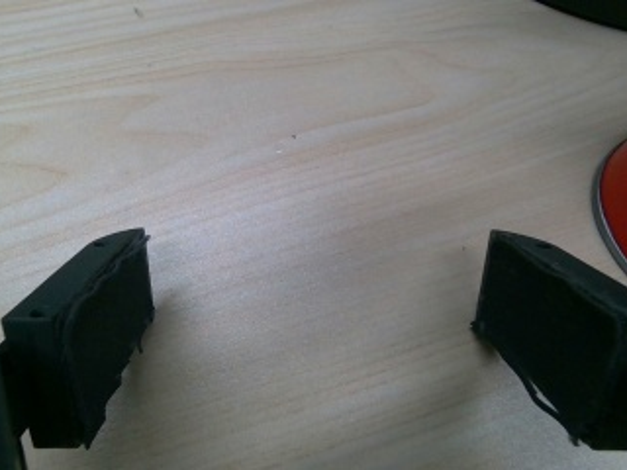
Find the depth of pixel (273, 100). A rough figure will do.
approximately 6 in
Is pixel (512, 163) out past 4 in from the camera?
yes
How far does pixel (388, 83) sit from pixel (132, 96)? A rough figure will do.
approximately 3 in
what is distance of pixel (65, 269) to the camera
A rough figure will do.
approximately 3 in
What's the range from the camera to pixel (388, 83)? A rough figure will do.
approximately 6 in
How far off is pixel (471, 249) from pixel (361, 390)? A rough figure will do.
approximately 2 in
At what distance from the camera does pixel (132, 96) appear? A rough figure will do.
approximately 5 in
